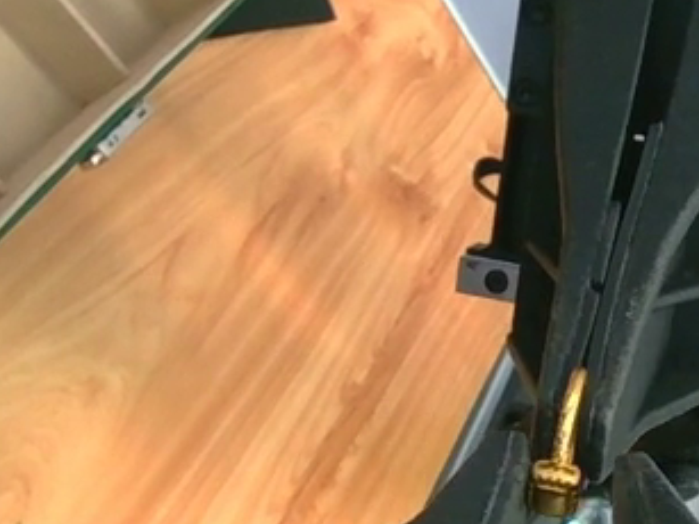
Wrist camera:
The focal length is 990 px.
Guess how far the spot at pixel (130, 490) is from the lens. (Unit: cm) The depth is 40.3 cm.
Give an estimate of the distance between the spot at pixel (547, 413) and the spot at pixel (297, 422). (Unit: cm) About 33.2 cm, straight-line.
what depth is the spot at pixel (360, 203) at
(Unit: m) Roughly 0.561 m.
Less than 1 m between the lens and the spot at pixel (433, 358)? yes
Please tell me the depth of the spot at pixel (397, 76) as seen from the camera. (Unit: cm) 62.4 cm.
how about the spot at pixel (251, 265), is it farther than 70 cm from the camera no
